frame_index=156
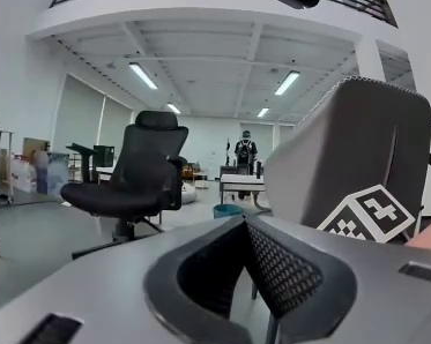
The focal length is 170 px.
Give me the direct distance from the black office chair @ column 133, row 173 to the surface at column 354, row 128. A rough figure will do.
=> 127 cm
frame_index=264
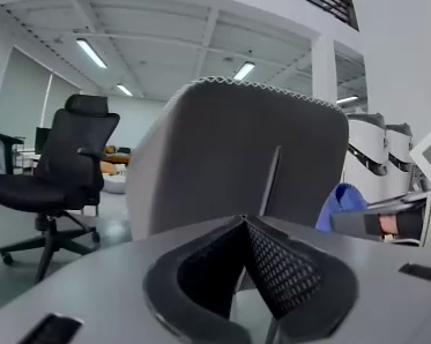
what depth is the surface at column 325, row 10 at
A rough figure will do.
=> 167 cm
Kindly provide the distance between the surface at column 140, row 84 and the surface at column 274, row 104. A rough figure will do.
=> 596 cm
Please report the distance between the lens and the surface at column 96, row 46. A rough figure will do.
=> 273 cm
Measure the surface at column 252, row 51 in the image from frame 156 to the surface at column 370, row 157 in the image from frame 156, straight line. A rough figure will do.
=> 281 cm
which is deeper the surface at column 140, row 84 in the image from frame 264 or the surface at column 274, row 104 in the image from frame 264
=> the surface at column 140, row 84 in the image from frame 264
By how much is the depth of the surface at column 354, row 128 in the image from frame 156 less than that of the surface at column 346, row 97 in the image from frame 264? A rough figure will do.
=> 341 cm
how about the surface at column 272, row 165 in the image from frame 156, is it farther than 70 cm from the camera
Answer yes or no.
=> no
